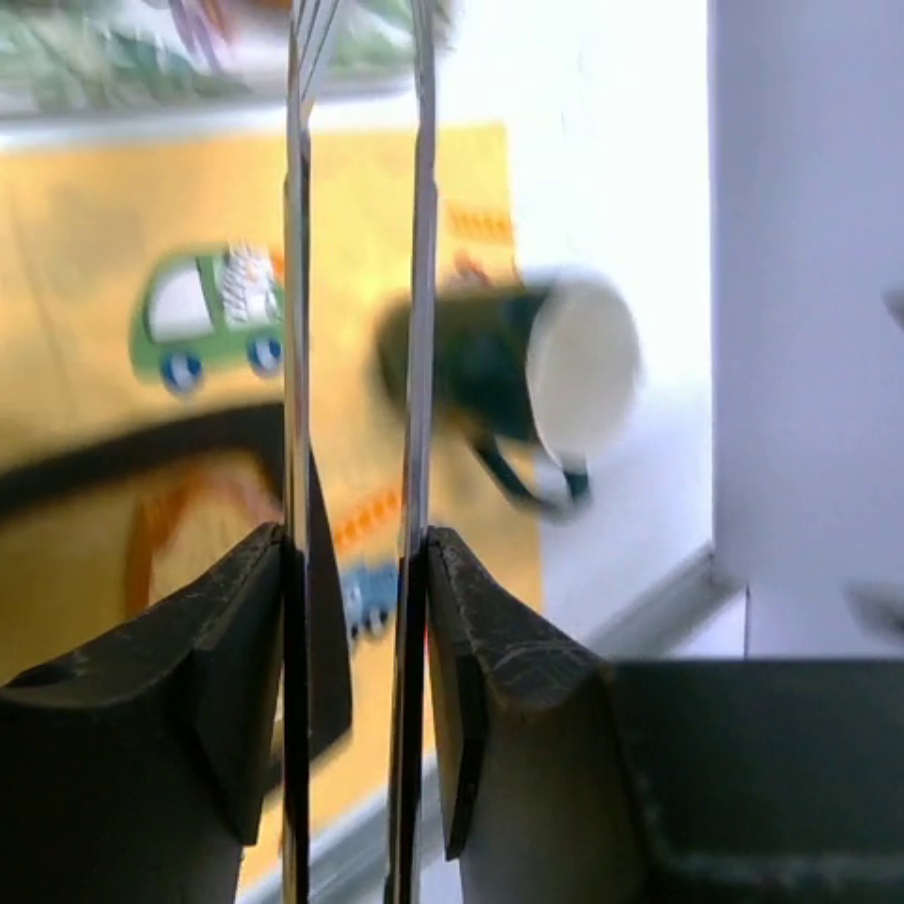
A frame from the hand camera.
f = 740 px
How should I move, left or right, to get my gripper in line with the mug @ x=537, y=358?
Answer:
right
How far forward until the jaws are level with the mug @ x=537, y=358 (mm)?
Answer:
140 mm
